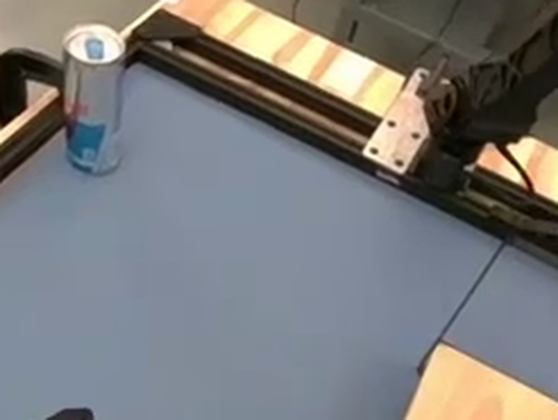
* **the slim blue can at <91, 42> width estimate:** 2.0 in
* **camera-to-slim blue can at <91, 42> distance:** 25.5 in
* **length estimate for the slim blue can at <91, 42>:** 5.5 in
